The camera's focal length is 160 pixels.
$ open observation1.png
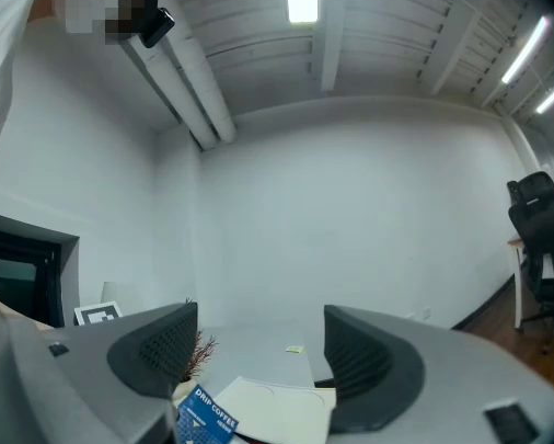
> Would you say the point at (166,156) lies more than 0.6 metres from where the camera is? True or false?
true
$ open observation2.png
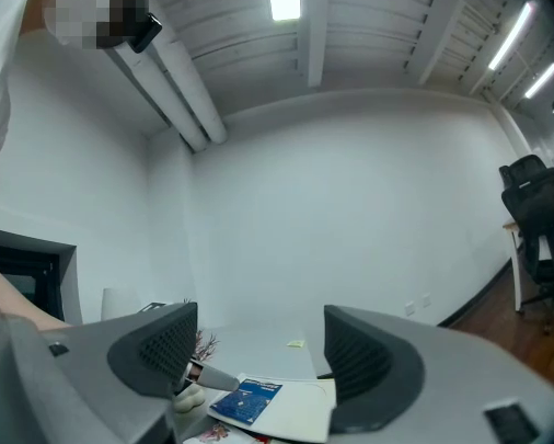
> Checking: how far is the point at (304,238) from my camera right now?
approx. 1.22 metres
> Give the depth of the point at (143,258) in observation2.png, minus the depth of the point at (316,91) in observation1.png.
-0.48 metres
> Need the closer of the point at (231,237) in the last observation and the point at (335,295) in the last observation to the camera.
the point at (335,295) in the last observation
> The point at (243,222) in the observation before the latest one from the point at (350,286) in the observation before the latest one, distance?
approx. 0.95 metres
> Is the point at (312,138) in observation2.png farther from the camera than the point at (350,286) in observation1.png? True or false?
true
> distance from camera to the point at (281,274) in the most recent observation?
approx. 1.18 metres
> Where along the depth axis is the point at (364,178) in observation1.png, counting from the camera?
approx. 1.29 metres
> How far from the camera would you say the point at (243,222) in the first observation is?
approx. 1.30 metres
